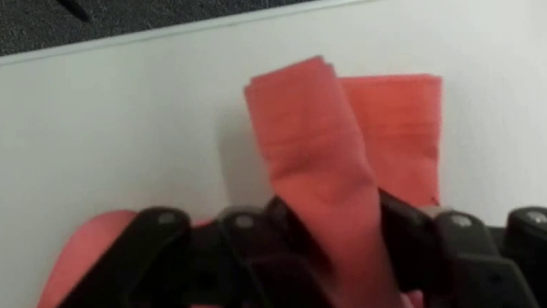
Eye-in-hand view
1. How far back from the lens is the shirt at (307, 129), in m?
0.149 meters
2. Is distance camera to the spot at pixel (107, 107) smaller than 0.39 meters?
Yes
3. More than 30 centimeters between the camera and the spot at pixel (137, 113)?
No
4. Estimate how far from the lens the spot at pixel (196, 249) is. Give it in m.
0.115 meters
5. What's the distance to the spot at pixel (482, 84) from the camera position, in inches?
8.0 inches
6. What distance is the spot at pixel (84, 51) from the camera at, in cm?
18.9 centimeters
